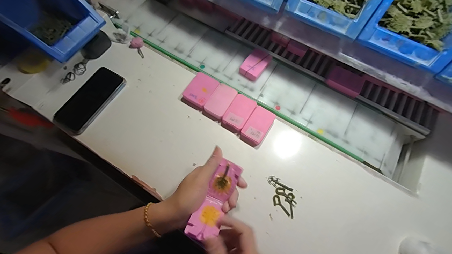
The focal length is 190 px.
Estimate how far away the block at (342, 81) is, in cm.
42.1
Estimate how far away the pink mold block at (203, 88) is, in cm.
41.4
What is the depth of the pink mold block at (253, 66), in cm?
43.0
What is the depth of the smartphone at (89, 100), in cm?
40.9
